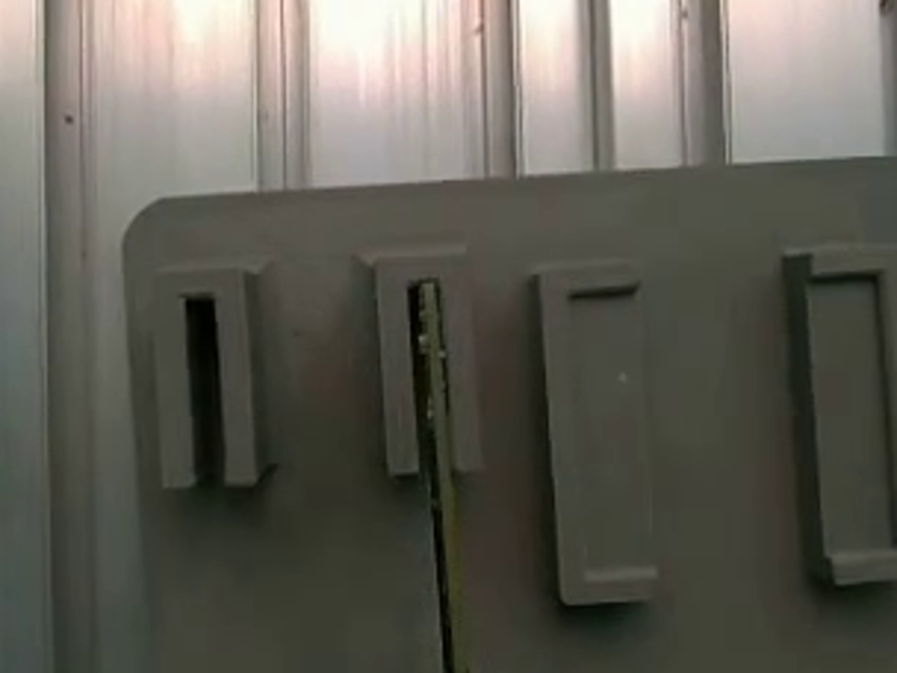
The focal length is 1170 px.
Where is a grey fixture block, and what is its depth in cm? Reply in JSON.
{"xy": [851, 302], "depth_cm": 20.6}
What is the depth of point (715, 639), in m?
0.21
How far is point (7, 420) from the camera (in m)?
0.22
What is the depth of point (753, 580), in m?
0.21
